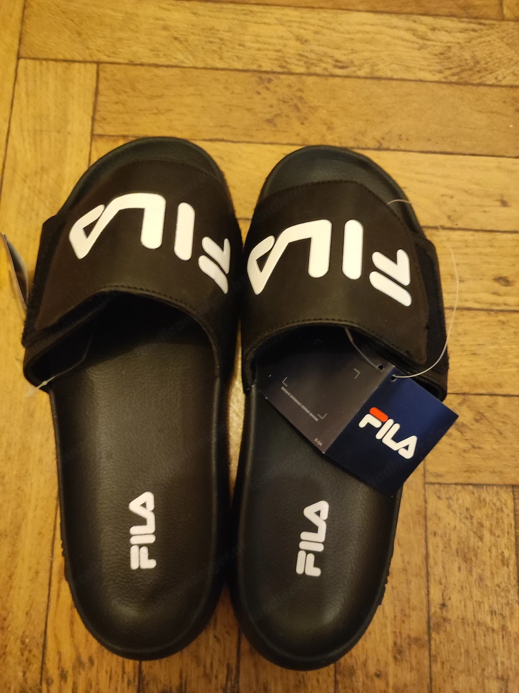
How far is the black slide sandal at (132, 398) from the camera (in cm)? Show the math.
Edges: (142, 139), (119, 654)
Physical span: about 25.5 cm
Apparent span = sqrt((142 - 119)^2 + (654 - 139)^2) = 516 px
Focal length: about 500 px
Distance from the camera = focal length * physical span / apparent span = 500 * 25.5 / 516 = 24.7 cm
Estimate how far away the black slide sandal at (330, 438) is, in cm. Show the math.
Edges: (346, 148), (326, 665)
Physical span: about 26.4 cm
Apparent span = sqrt((346 - 326)^2 + (665 - 148)^2) = 517 px
Distance from the camera = focal length * physical span / apparent span = 500 * 26.4 / 517 = 25.5 cm
